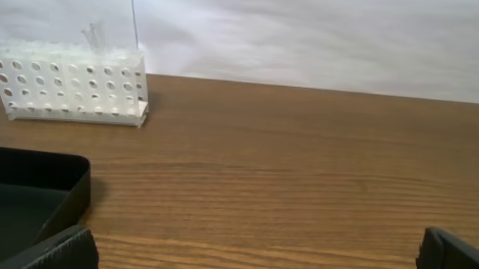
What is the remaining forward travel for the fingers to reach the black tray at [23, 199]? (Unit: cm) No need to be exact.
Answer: about 19 cm
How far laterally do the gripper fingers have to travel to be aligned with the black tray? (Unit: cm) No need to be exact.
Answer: 24 cm left
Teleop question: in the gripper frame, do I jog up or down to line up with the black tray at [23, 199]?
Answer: down
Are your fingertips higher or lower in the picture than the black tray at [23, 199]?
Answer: lower
